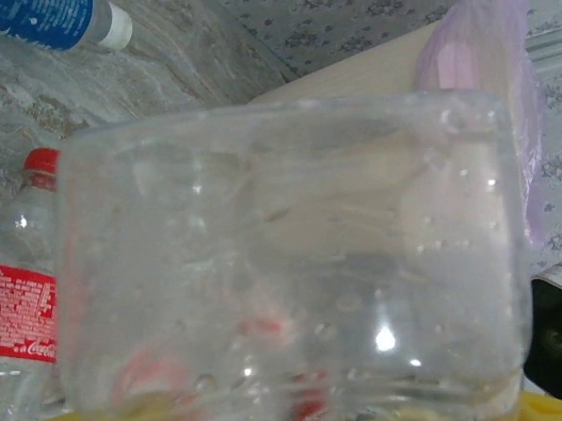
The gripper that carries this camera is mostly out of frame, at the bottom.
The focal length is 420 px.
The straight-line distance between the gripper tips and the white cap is 0.34 m.
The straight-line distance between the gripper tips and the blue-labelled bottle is 0.30 m.
